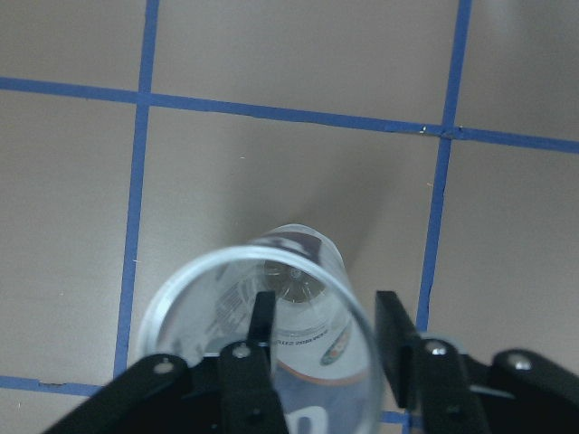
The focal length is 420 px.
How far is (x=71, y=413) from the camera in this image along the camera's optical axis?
93 millimetres

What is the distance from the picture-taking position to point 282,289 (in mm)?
322

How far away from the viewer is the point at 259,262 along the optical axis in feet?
0.98

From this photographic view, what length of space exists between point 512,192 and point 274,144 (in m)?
0.20

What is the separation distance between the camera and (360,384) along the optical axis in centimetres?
17.0

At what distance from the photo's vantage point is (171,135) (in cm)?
33.0

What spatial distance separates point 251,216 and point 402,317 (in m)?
0.21

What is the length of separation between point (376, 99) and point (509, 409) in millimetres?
285

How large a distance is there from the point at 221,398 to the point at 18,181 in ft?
1.03

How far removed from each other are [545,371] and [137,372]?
99 mm

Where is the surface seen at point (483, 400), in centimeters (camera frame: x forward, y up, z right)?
(8.3, -3.7, 3.7)

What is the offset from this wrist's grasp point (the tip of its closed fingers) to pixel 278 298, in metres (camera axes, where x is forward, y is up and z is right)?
(0.162, -0.025, -0.026)

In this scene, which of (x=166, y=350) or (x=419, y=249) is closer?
(x=166, y=350)

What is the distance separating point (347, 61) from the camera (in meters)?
0.33

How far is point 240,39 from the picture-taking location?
0.33 meters

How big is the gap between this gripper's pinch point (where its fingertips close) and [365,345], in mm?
25

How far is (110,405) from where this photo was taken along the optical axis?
0.325 ft

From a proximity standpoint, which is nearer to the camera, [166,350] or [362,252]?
[166,350]

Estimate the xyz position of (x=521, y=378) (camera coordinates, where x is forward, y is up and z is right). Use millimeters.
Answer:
(100, -38, 53)

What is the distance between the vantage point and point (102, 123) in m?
0.33

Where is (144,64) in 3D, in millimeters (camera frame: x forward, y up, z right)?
(327, 117, -118)

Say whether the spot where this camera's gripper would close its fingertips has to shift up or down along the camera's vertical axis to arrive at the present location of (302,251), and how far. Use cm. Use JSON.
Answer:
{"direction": "up", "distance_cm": 2.2}

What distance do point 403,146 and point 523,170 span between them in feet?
0.33

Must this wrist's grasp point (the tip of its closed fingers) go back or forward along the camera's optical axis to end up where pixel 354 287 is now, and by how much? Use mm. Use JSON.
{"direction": "forward", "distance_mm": 180}
